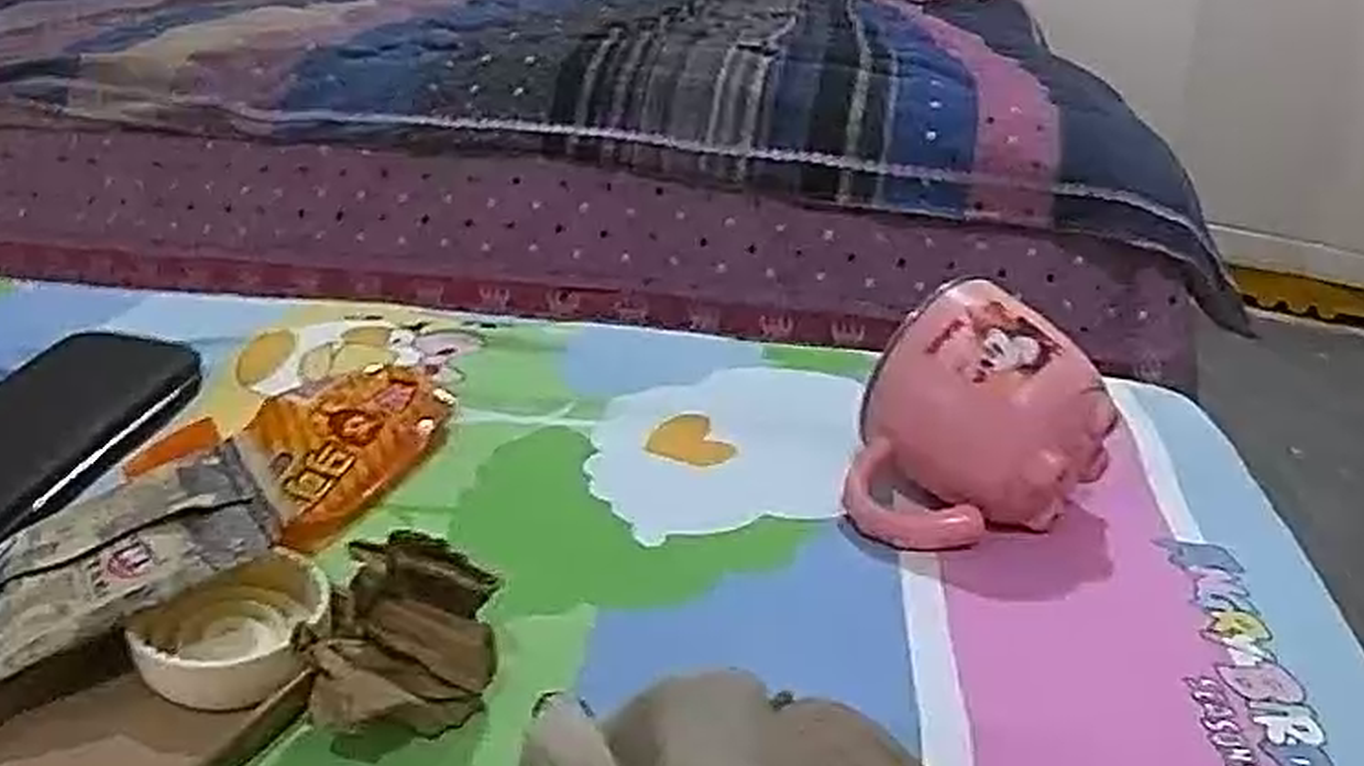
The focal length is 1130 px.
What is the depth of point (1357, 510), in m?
1.612
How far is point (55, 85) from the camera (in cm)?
112.5
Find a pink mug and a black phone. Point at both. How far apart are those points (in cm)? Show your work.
Pink mug: at (983, 409), depth ≈ 38.1 cm
Black phone: at (46, 426), depth ≈ 36.6 cm
Offset in the image plane ≈ 35.2 cm
Depth offset = 38.1 − 36.6 = 1.5 cm
Distance = √(offset in the image plane² + depth offset²) = √(35.2² + 1.5²) = 35.2 cm
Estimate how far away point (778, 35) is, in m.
1.298
